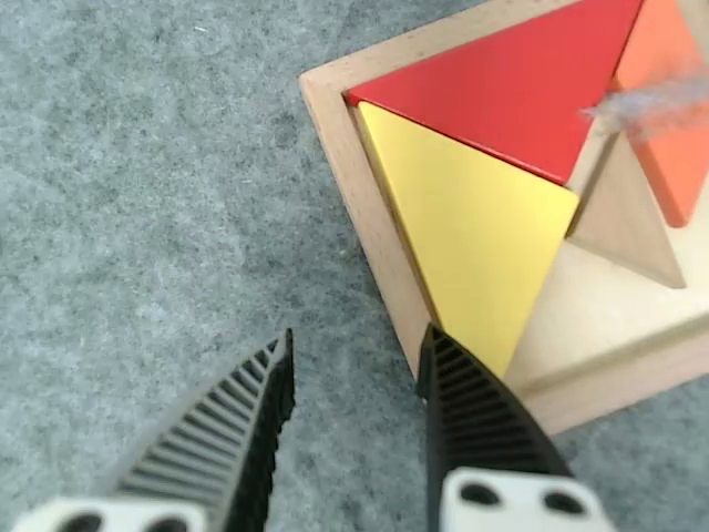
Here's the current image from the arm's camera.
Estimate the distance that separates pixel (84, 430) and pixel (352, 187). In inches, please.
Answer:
Pixel (352, 187) lies at a distance from pixel (84, 430) of about 4.0 in.
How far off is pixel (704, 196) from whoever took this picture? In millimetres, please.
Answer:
In camera coordinates, pixel (704, 196) has a depth of 137 mm.
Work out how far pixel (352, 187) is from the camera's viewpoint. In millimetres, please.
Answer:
From the viewpoint of this photo, pixel (352, 187) is 139 mm away.
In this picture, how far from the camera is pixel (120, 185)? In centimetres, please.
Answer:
Pixel (120, 185) lies at roughly 14.6 cm from the camera.
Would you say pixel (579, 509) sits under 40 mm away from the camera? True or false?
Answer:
False.
